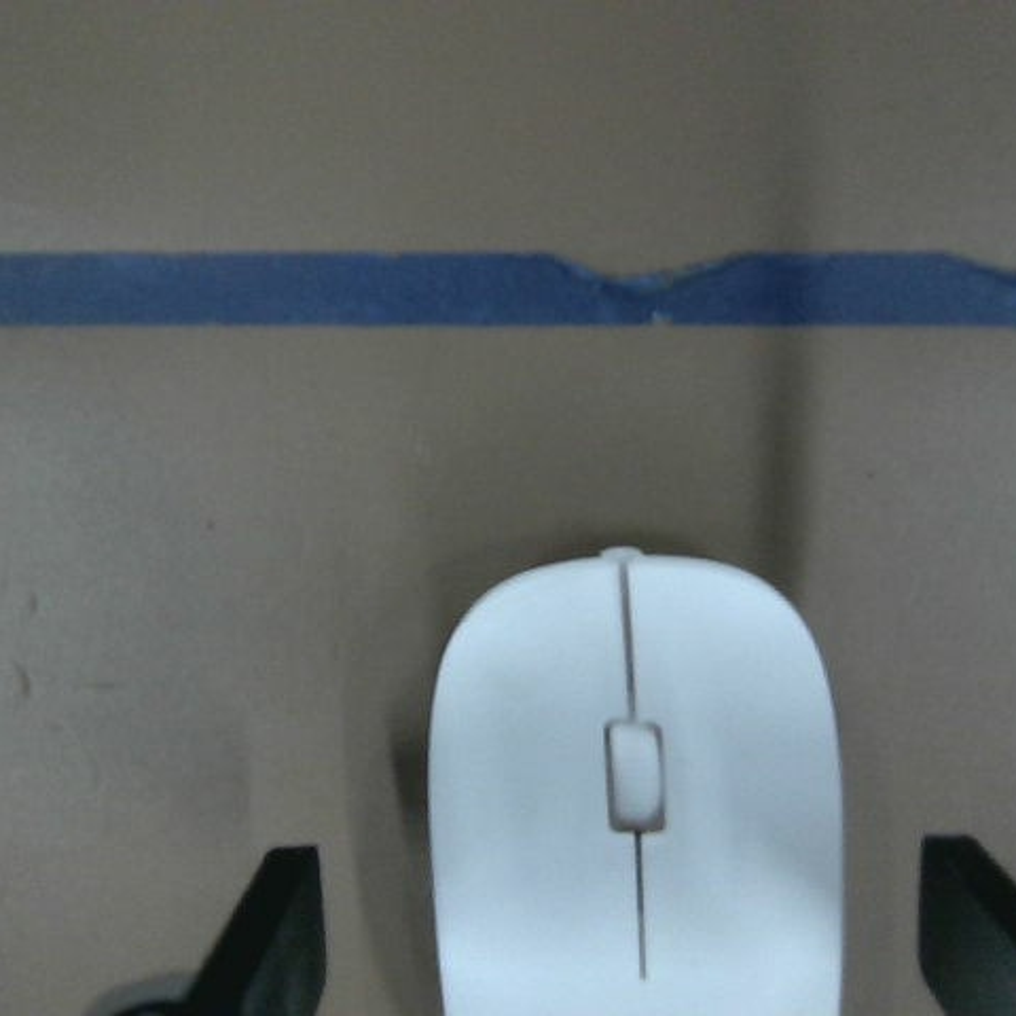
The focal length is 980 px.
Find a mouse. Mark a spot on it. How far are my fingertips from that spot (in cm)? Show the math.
Where the fingertips would meet: pixel (614, 862), depth ≈ 16.0 cm
Mouse: pixel (638, 788), depth ≈ 13.3 cm
Ahead = object depth - fingertip depth = 13.3 - 16.0 = -2.7 cm
Right of the fingertips ≈ 0.1 cm
Down from the fingertips ≈ -2.0 cm
Straight-line distance = √(ahead² + right² + down²) = √((-2.7)² + 0.1² + (-2.0)²) = 3.4 cm
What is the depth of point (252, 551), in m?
0.15
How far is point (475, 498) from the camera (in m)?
0.14
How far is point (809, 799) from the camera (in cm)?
13.5
